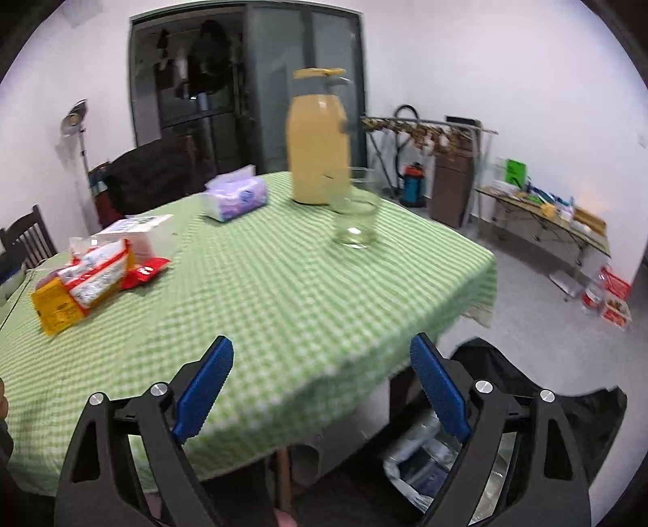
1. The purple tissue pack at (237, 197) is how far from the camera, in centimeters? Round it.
About 49 centimeters.
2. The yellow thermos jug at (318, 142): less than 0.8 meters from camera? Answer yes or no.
Yes.
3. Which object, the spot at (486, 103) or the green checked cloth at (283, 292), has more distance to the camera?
The spot at (486, 103).
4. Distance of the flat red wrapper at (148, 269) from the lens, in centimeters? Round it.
About 31 centimeters.
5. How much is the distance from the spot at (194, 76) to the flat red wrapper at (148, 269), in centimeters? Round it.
About 337 centimeters.
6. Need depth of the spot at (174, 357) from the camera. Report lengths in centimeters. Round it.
About 21 centimeters.
